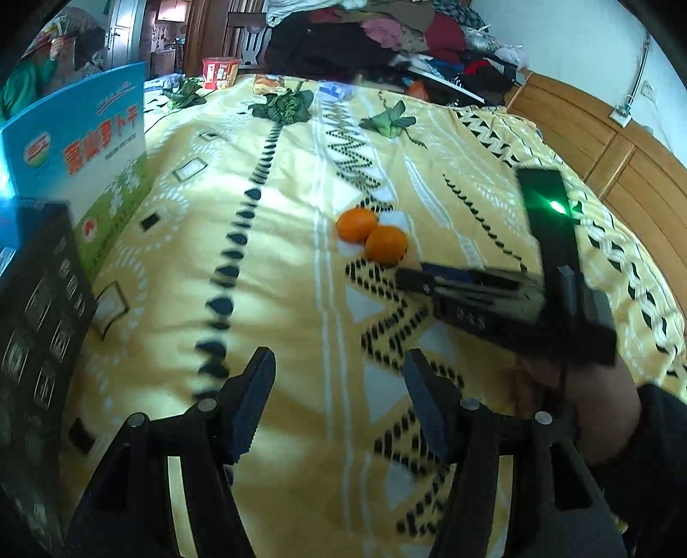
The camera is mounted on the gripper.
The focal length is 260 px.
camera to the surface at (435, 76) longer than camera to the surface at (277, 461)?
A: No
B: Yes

B

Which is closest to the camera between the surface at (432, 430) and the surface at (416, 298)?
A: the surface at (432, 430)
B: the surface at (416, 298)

A

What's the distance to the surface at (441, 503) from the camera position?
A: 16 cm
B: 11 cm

B

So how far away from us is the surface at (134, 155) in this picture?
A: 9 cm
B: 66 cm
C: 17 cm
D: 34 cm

C

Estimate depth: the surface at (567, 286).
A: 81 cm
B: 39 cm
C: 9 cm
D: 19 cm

C

